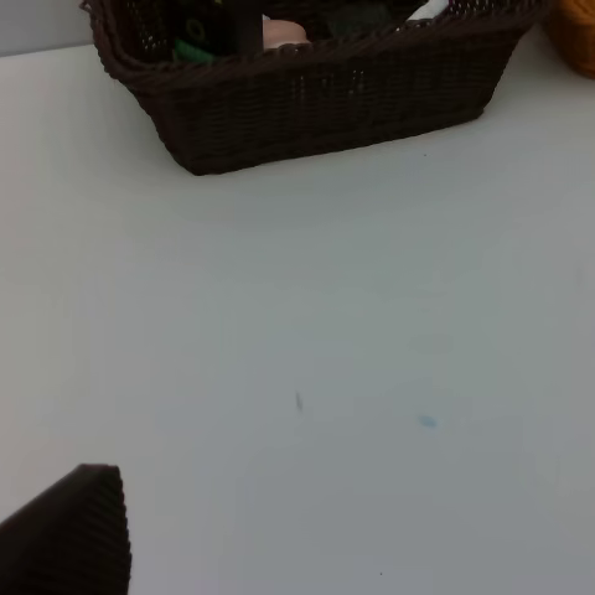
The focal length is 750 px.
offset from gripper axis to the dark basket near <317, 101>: Left 1 inch; up 0 inches.
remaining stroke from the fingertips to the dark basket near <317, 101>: 15 inches.
